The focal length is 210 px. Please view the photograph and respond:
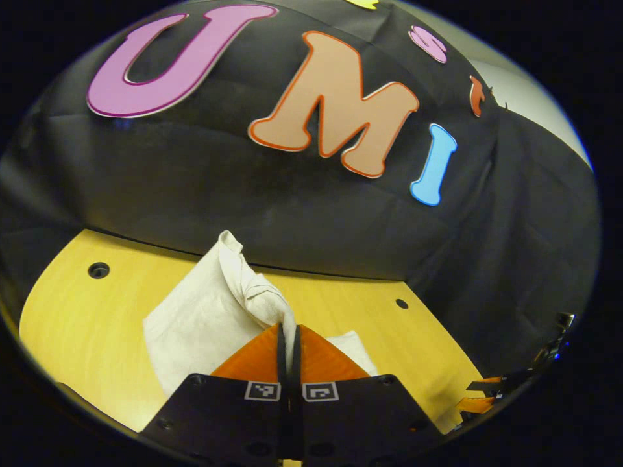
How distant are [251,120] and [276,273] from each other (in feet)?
1.308

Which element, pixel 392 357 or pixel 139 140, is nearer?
pixel 139 140

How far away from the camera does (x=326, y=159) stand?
366mm

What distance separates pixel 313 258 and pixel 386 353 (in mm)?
327

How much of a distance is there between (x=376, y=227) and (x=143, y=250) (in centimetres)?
57.2

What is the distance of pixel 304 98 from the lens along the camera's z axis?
269 mm

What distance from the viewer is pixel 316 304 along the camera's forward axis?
456mm

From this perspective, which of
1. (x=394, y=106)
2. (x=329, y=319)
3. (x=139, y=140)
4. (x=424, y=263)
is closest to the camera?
(x=139, y=140)

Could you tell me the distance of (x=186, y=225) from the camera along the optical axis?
35.9 cm

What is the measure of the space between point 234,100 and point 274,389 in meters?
0.361

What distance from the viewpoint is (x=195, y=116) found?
0.230 meters

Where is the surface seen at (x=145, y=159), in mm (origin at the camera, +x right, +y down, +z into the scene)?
(-267, -144, 239)

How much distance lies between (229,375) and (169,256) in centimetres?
42.9

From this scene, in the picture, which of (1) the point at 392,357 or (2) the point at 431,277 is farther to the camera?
(2) the point at 431,277

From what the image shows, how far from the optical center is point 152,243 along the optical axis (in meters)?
0.357

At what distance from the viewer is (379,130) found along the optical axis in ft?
1.157

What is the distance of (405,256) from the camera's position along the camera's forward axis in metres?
0.649

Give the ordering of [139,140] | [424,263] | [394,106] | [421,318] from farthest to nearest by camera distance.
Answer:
[424,263], [421,318], [394,106], [139,140]

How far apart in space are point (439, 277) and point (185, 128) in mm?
968

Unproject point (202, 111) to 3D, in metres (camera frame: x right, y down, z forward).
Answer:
(-0.157, -0.212, 0.228)

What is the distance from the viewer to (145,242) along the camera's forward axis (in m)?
0.348

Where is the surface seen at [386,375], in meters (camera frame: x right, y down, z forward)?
(0.034, 0.068, 0.065)
